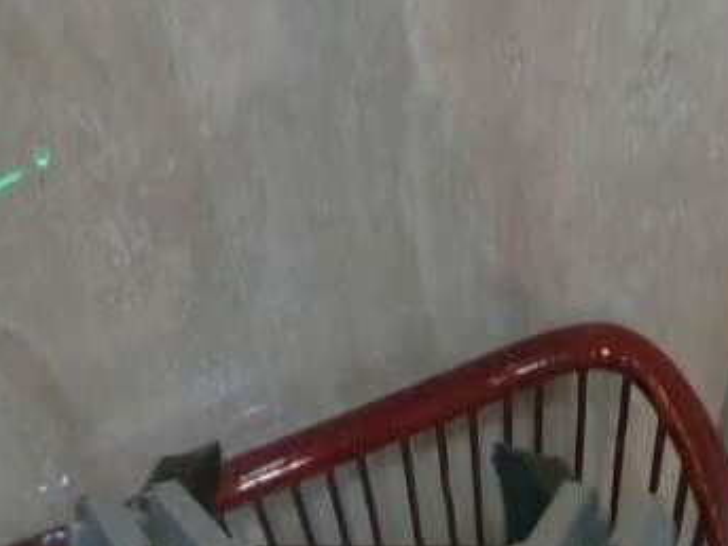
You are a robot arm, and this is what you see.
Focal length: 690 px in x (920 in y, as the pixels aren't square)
Is it the case that the point at (x=225, y=28) is closer to the camera than the point at (x=396, y=290)? Answer yes or no.
Yes
Is it the case that the point at (x=191, y=320) is closer to the camera than the point at (x=34, y=115)? Answer yes or no.
No
Is it the case that the point at (x=206, y=244) is closer to the camera than the point at (x=161, y=7)? Answer yes or no.
No
Measure how far the point at (x=34, y=115) and the point at (x=206, y=244) are from each other. Use inches. No need to be exact. Reply in plain English.
The point at (x=34, y=115) and the point at (x=206, y=244) sit about 3 in from each other.
Any idea how far the point at (x=191, y=320) is from the point at (x=161, y=7)? Use inches. No need to be exact. Reply in plain English.
The actual distance between the point at (x=191, y=320) and the point at (x=161, y=7) is close to 4 in.
How far is it from the point at (x=225, y=28) over to the point at (x=396, y=290)? Use inches. No need to be exact. Reply in plain English.
Going straight from the point at (x=225, y=28) to the point at (x=396, y=290) covers 5 in.
Camera distance of the point at (x=451, y=108)? Use inches. No need to be exact. Reply in plain English.
The z-distance from the camera to the point at (x=451, y=108) is 10 in.
